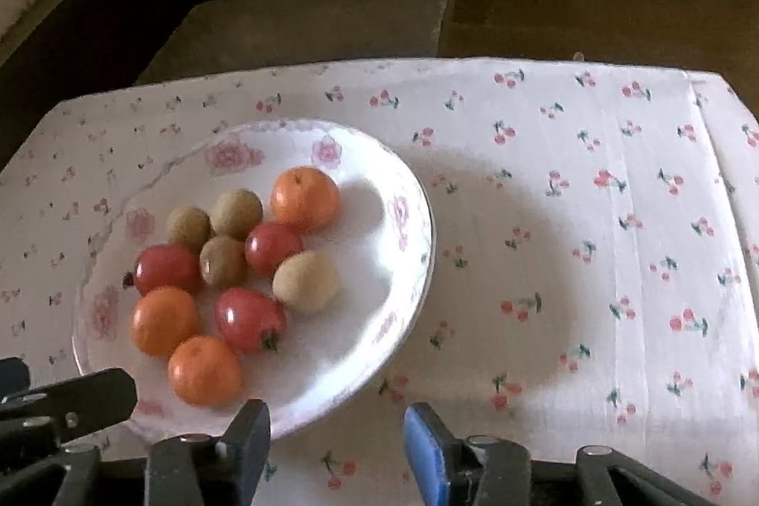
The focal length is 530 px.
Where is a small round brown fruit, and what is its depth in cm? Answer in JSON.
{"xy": [222, 257], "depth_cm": 25.3}
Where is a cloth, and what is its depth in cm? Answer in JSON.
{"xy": [623, 293], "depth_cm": 21.8}
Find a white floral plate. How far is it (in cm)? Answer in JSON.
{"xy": [379, 245], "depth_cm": 25.3}
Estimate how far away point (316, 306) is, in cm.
23.5
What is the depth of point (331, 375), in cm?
22.2
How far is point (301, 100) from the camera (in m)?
0.338
